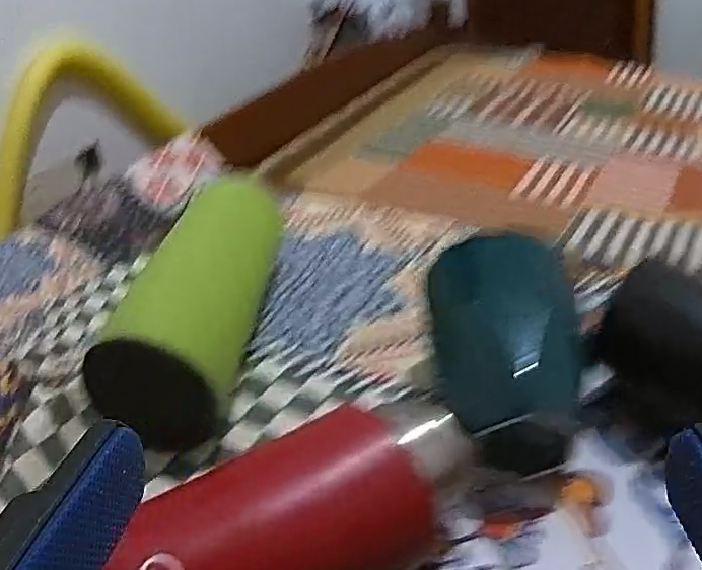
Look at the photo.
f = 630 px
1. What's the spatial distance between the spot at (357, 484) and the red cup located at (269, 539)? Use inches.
1.2 inches.
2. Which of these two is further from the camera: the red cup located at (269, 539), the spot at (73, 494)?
The red cup located at (269, 539).
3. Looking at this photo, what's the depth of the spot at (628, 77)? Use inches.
46.7 inches.
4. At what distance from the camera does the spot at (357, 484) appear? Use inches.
7.1 inches.
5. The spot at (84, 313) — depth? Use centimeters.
41.9 centimeters.
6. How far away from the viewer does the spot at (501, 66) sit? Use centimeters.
129.6 centimeters.
